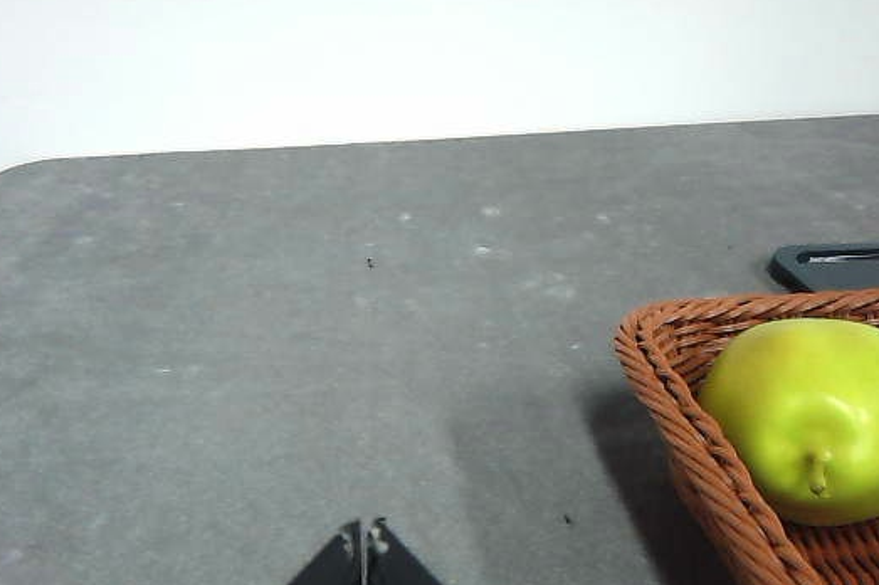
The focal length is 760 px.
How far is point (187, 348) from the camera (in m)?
0.425
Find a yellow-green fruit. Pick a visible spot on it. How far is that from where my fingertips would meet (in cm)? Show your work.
Where the fingertips would meet: pixel (363, 547), depth ≈ 13.3 cm
Yellow-green fruit: pixel (805, 417), depth ≈ 23.4 cm
Ahead = object depth - fingertip depth = 23.4 - 13.3 = 10.1 cm
Right of the fingertips ≈ 13.5 cm
Down from the fingertips ≈ -1.9 cm
Total distance = √(ahead² + right² + down²) = √(10.1² + 13.5² + (-1.9)²) = 17.0 cm
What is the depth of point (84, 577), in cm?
28.7
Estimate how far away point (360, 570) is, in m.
0.113
